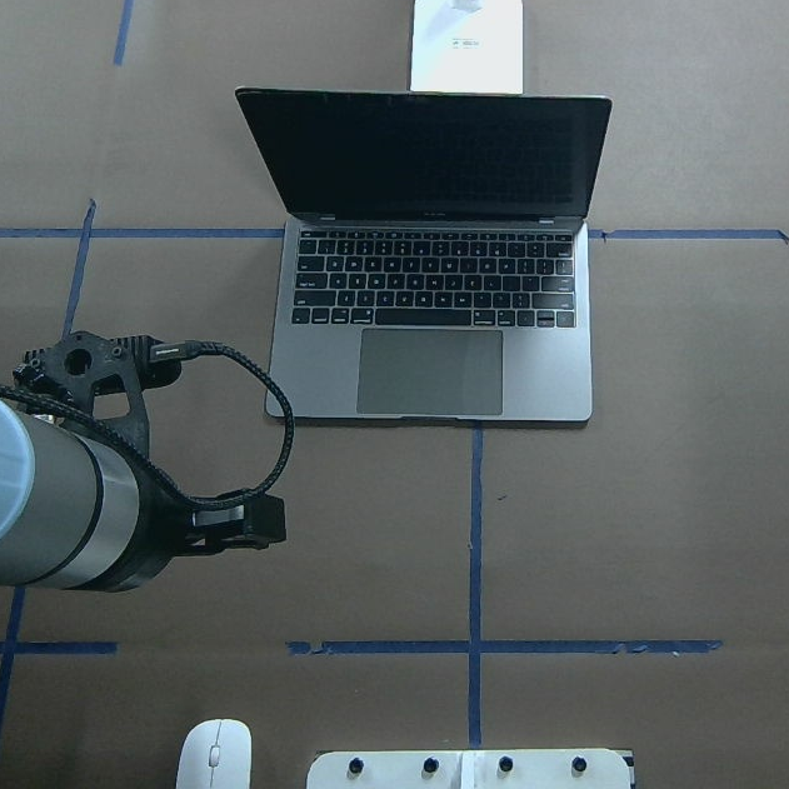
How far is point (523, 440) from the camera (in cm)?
82.3
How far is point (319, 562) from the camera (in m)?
0.78
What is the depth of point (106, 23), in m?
0.99
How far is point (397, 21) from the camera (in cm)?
99.0
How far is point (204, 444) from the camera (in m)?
0.82
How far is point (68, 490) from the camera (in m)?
0.38
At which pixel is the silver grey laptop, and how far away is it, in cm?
(435, 259), 87.7 cm
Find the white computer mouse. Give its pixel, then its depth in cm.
(215, 752), 70.5 cm
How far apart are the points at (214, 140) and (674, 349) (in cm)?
53.0
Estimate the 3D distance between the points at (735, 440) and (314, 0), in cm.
67.4
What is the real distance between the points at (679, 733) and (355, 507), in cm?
33.9
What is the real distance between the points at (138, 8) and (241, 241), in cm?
32.5
